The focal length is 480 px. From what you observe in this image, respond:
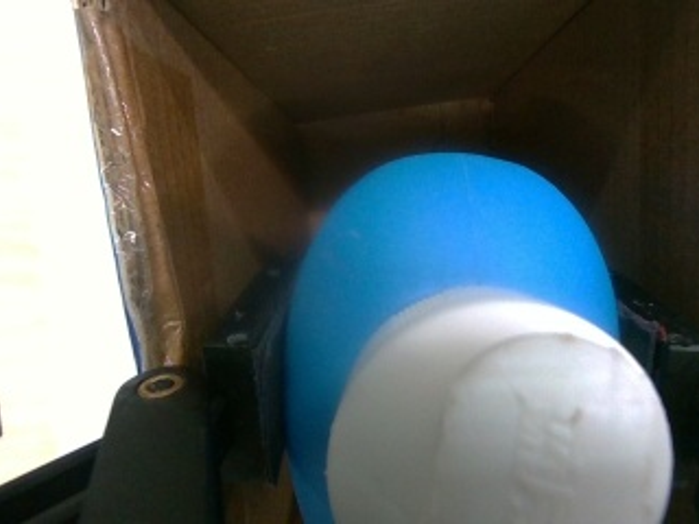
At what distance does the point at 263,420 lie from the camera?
7.0 cm

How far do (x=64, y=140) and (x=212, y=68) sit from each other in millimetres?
179

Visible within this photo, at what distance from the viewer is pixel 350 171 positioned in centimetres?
23.7

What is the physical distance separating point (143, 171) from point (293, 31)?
6.1cm

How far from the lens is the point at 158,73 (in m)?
0.082

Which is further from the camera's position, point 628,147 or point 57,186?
point 57,186

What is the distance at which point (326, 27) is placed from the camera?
0.377 ft

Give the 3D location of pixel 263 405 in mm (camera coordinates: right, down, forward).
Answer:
(-12, 21, 70)

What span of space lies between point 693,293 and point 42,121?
28.6cm

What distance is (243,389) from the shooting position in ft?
0.226

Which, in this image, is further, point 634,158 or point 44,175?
point 44,175

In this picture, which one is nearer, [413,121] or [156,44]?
[156,44]

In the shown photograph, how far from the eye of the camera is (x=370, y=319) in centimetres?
6.9

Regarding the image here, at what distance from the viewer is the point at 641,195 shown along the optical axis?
3.83 inches

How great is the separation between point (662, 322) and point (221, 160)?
0.087 metres

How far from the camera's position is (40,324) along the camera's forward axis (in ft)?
0.868

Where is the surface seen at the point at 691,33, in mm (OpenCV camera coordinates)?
(59, -40, 77)
